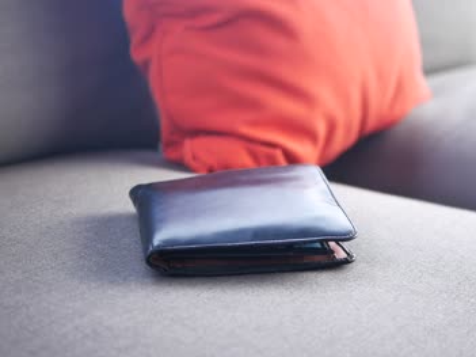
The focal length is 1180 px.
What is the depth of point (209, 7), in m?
0.774
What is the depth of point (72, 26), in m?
0.797
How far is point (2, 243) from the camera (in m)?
0.644
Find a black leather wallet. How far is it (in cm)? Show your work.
Pixel: (242, 221)
Edge pixels: (139, 221), (350, 221)
Span in pixels = 350 − 139 = 211 px
Actual span ≈ 11.3 cm
Distance from the camera = focal length × actual span / span in pixels = 1180 × 11.3 / 211 = 63.2 cm
